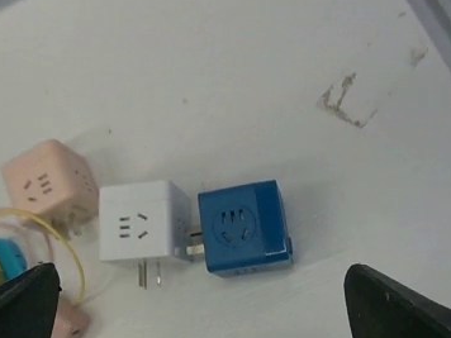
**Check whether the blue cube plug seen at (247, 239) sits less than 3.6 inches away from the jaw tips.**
no

